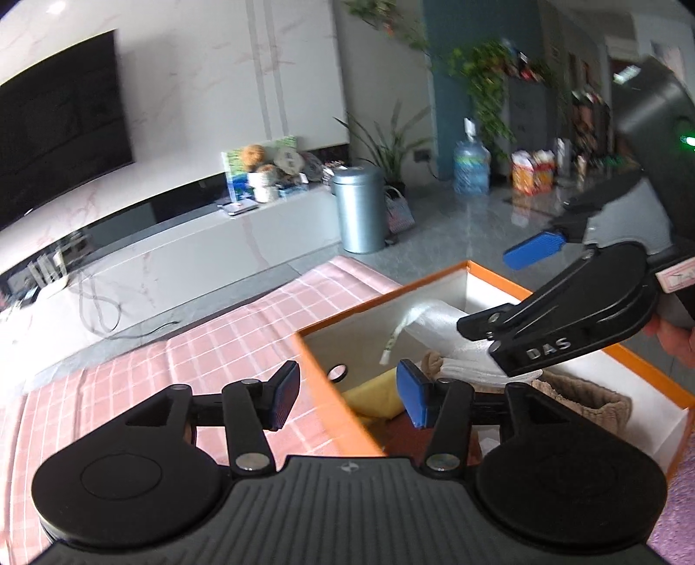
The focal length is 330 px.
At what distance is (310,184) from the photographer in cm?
161.0

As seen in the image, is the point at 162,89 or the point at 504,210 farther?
the point at 504,210

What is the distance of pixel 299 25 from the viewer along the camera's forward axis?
1306 mm

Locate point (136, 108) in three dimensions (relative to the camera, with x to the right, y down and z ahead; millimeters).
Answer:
(-986, -845, 1079)

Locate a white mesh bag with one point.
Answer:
[439,321]

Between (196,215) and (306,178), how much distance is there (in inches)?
23.33

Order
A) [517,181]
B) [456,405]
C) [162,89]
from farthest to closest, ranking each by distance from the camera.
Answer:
[517,181] > [162,89] > [456,405]

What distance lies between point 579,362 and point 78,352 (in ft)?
5.652

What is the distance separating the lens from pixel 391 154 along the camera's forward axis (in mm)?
1731

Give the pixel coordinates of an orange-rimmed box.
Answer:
[329, 370]

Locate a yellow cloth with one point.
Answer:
(373, 399)

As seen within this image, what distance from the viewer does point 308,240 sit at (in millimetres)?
1603

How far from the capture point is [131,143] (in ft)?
3.516

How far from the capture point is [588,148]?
10.138 ft

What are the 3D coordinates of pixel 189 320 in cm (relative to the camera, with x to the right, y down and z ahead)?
(-68.2, 12.3, 126.0)

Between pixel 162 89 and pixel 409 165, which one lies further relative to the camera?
pixel 409 165

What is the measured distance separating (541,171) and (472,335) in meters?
2.637

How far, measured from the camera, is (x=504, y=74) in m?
1.851

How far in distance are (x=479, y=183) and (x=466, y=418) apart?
2.434 metres

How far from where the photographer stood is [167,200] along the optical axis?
4.481ft
